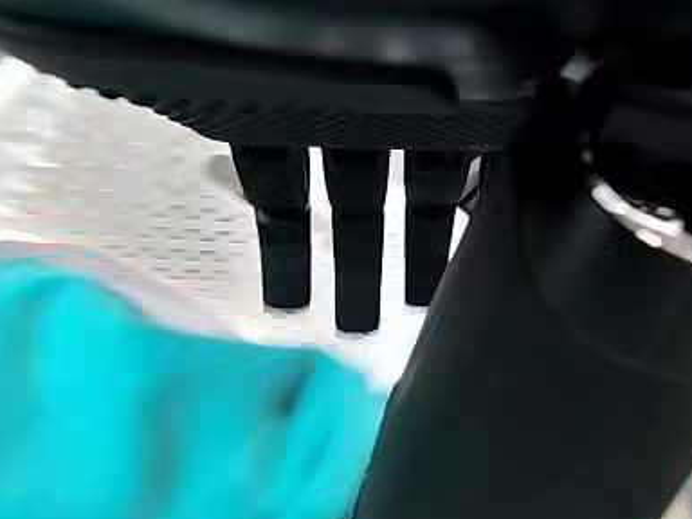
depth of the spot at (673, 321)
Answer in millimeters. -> About 58 millimeters
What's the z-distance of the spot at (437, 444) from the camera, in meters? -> About 0.081 meters
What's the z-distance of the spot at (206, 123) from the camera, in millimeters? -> About 80 millimeters
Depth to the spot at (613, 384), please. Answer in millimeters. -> About 63 millimeters
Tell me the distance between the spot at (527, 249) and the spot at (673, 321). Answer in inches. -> About 0.7 inches
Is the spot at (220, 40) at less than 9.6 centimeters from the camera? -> Yes
